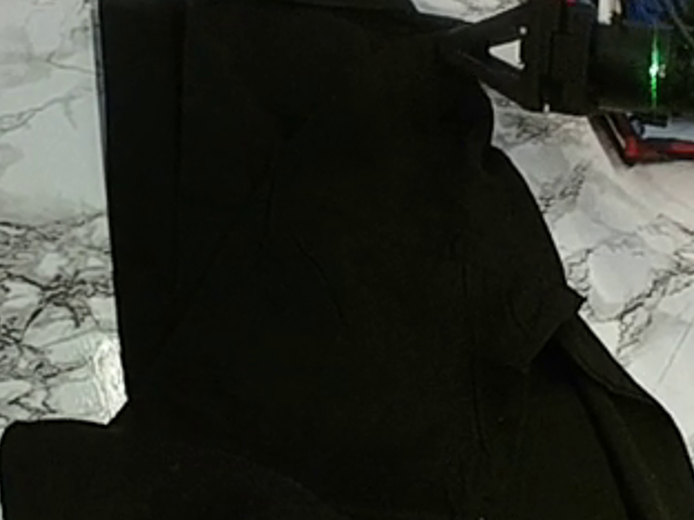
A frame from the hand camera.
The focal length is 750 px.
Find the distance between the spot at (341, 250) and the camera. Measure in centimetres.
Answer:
Depth: 41.2cm.
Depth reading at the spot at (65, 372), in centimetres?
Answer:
Maybe 34.3cm.
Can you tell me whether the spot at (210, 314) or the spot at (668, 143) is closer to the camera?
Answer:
I'd say the spot at (210, 314).
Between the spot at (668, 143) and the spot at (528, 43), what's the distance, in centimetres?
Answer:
20.1cm or so.
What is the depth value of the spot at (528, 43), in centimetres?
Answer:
41.6cm from the camera.
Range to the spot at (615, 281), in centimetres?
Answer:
Roughly 50.2cm.
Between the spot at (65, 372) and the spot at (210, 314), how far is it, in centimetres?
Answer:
Around 7.8cm, point to point.
